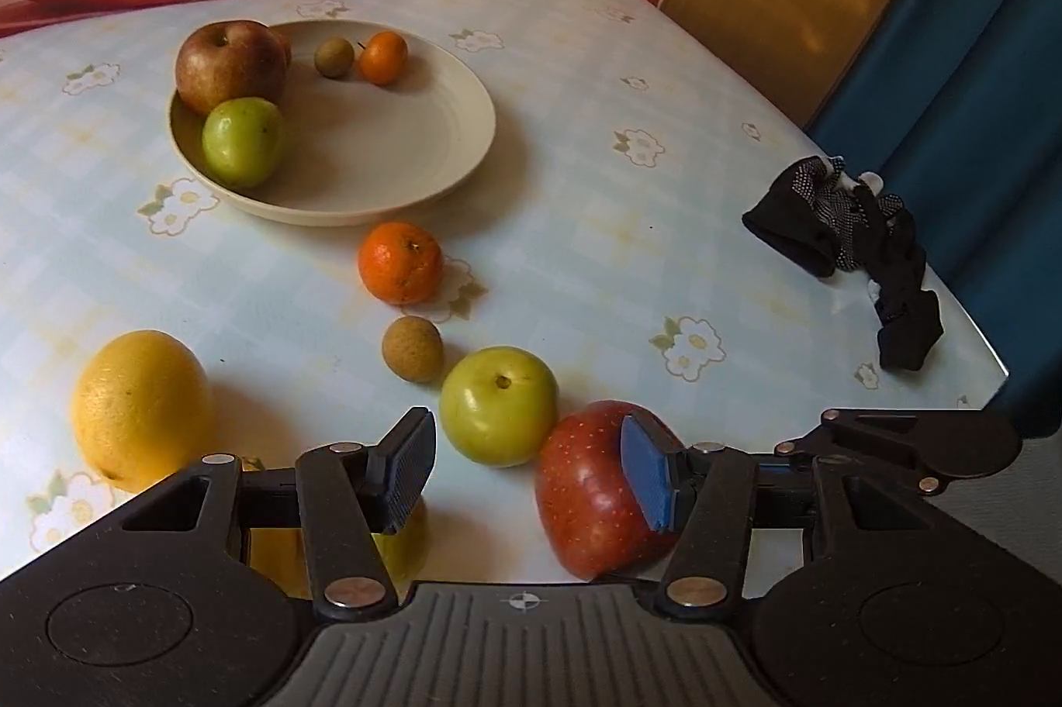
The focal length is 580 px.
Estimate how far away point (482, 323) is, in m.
0.279
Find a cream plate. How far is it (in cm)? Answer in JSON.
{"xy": [371, 153], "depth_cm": 32.5}
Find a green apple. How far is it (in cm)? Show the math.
Pixel: (499, 398)
Endpoints: (498, 346), (498, 466)
Size in pixels = 466 - 346 = 120 px
True size: about 4.6 cm
Depth = focal length * true size / size in pixels = 580 * 4.6 / 120 = 22.2 cm
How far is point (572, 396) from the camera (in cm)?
26.7
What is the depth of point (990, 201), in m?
0.528
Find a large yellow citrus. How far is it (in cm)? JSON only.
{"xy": [142, 408], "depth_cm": 15.5}
